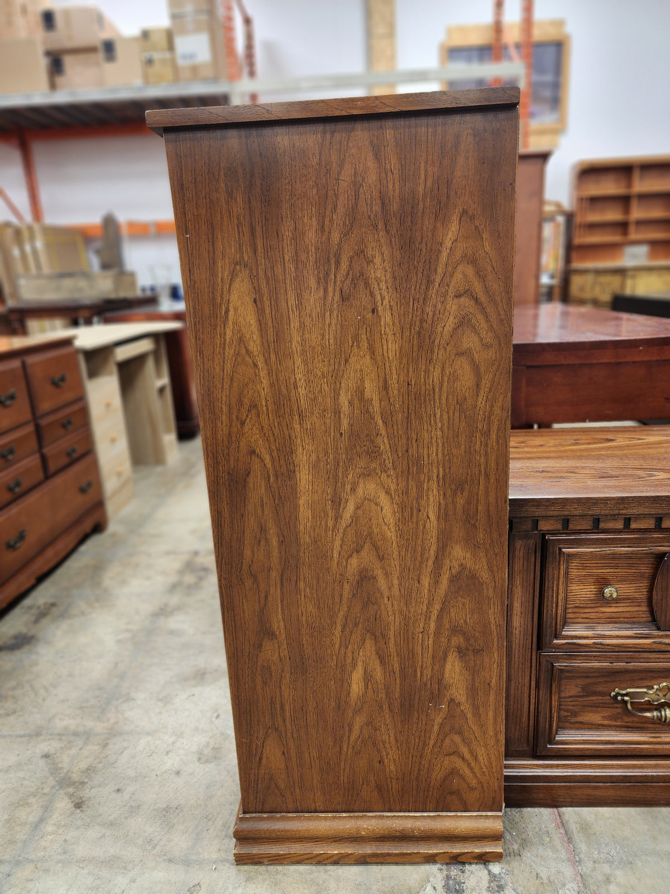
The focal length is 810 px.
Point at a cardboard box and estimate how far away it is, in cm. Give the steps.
Location: (75, 29)
Endpoints: (42, 29), (115, 27)
Apparent span = √((115 - 42)² + (29 - 27)²) = 73 px
Physical span ≈ 37.7 cm
Depth = focal length · physical span / apparent span = 810 · 37.7 / 73 = 418.3 cm
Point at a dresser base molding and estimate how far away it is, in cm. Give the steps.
Location: (370, 836)
Endpoints: (236, 838), (501, 836)
Apparent span = √((501 - 236)² + (838 - 836)²) = 265 px
Physical span ≈ 49.4 cm
Depth = focal length · physical span / apparent span = 810 · 49.4 / 265 = 151.0 cm
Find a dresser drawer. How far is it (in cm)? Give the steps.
Location: (53, 379)
Endpoints: (41, 415), (62, 348)
Apparent span = √((62 - 41)² + (415 - 348)²) = 70 px
Physical span ≈ 21.8 cm
Depth = focal length · physical span / apparent span = 810 · 21.8 / 70 = 252.3 cm
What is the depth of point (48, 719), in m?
1.880
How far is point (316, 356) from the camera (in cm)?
134.9
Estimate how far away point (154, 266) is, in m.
5.101
